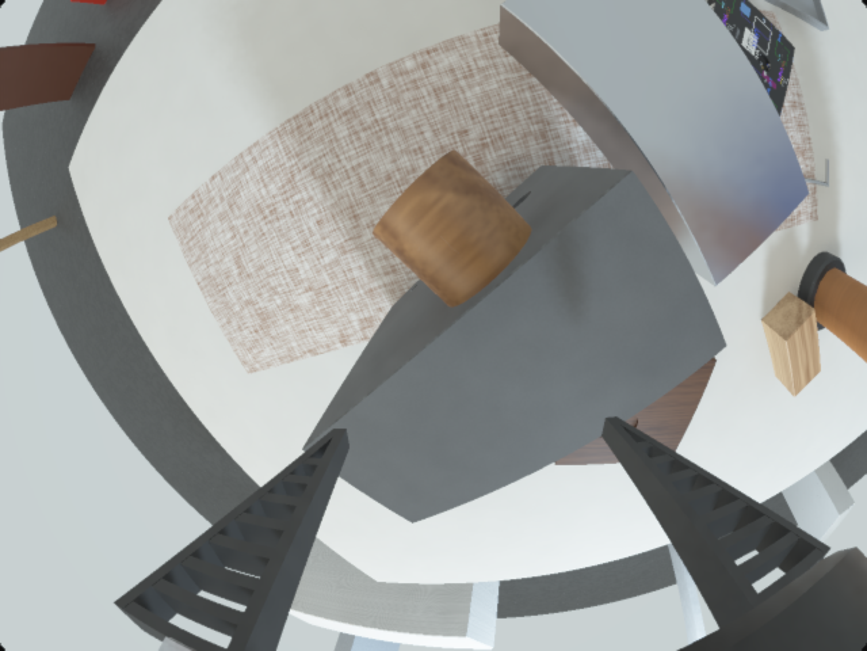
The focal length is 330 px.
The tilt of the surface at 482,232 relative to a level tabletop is 28 degrees.
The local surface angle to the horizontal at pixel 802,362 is 0 degrees.
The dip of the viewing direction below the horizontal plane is 61 degrees.
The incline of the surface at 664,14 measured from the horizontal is 0 degrees.
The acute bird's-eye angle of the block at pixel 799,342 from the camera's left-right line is 43 degrees.
